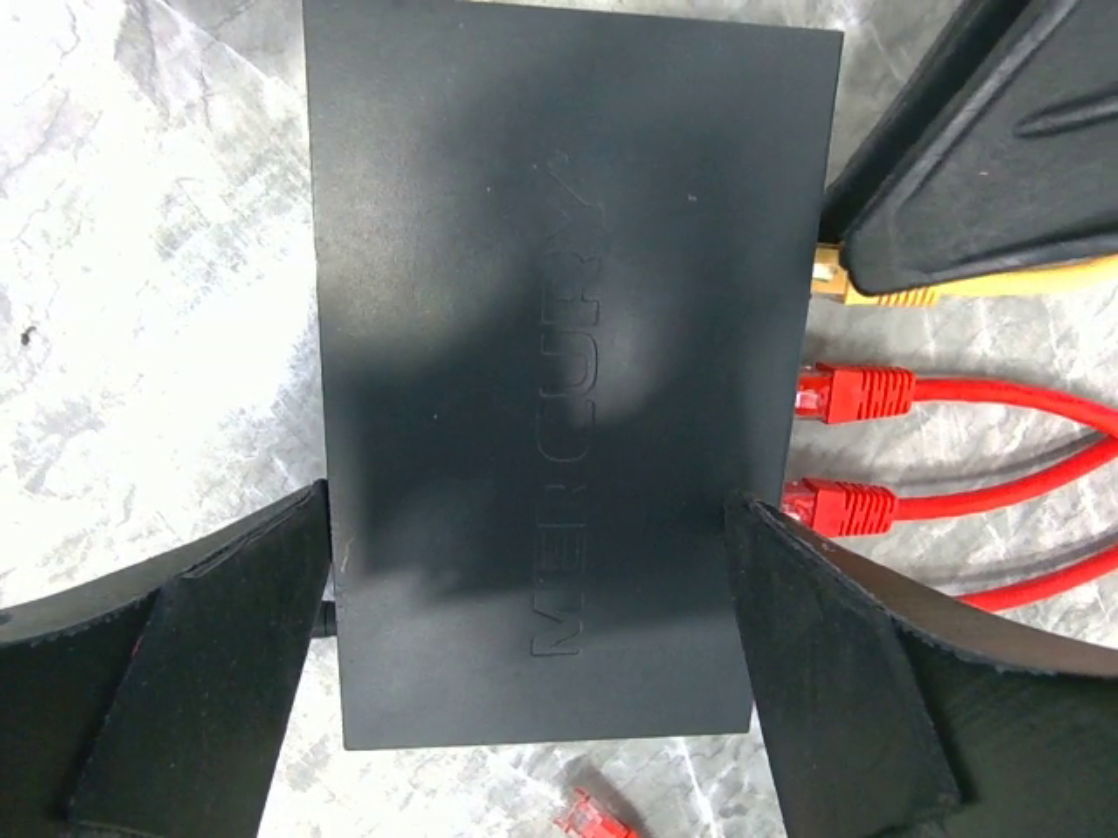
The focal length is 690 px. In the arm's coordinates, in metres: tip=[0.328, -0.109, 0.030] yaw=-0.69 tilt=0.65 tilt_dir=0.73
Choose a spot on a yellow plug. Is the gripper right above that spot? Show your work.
Yellow plug: pixel (1073, 274)
Where the gripper would land: (529, 504)
Gap right in the picture: about 0.107 m
Gap up in the picture: about 0.049 m
Picture right, in the arm's axes = (cos(yaw), sin(yaw)) = (cos(-0.69), sin(-0.69)) = (0.771, -0.637)
Picture up, in the arm's axes = (-sin(yaw), cos(yaw)) = (0.637, 0.771)
Move = gap right * picture right + gap up * picture up = 0.107 * (0.771, -0.637) + 0.049 * (0.637, 0.771) = (0.114, -0.030) m
Goal = tip + move = (0.328, -0.109) + (0.114, -0.030) = (0.442, -0.139) m
Length of the move = sqrt(0.114^2 + (-0.030)^2) = 0.118 m
Lined up (within 0.02 m)? 0.118 >= 0.02, so no
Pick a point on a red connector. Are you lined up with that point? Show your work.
Red connector: pixel (832, 507)
Where the gripper would land: (529, 504)
Gap right in the picture: about 0.073 m
Gap up in the picture: about -0.006 m
Picture right, in the arm's axes = (cos(yaw), sin(yaw)) = (cos(-0.69), sin(-0.69)) = (0.771, -0.637)
Picture up, in the arm's axes = (-sin(yaw), cos(yaw)) = (0.637, 0.771)
Move = gap right * picture right + gap up * picture up = 0.073 * (0.771, -0.637) + (-0.006) * (0.637, 0.771) = (0.052, -0.051) m
Goal = tip + move = (0.328, -0.109) + (0.052, -0.051) = (0.380, -0.160) m
Length of the move = sqrt(0.052^2 + (-0.051)^2) = 0.073 m
Lined up (within 0.02 m)? 0.073 >= 0.02, so no
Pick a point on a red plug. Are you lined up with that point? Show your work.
Red plug: pixel (832, 393)
Where the gripper would land: (529, 504)
Gap right in the picture: about 0.068 m
Gap up in the picture: about 0.023 m
Picture right, in the arm's axes = (cos(yaw), sin(yaw)) = (cos(-0.69), sin(-0.69)) = (0.771, -0.637)
Picture up, in the arm's axes = (-sin(yaw), cos(yaw)) = (0.637, 0.771)
Move = gap right * picture right + gap up * picture up = 0.068 * (0.771, -0.637) + 0.023 * (0.637, 0.771) = (0.067, -0.026) m
Goal = tip + move = (0.328, -0.109) + (0.067, -0.026) = (0.395, -0.135) m
Length of the move = sqrt(0.067^2 + (-0.026)^2) = 0.072 m
Lined up (within 0.02 m)? 0.072 >= 0.02, so no
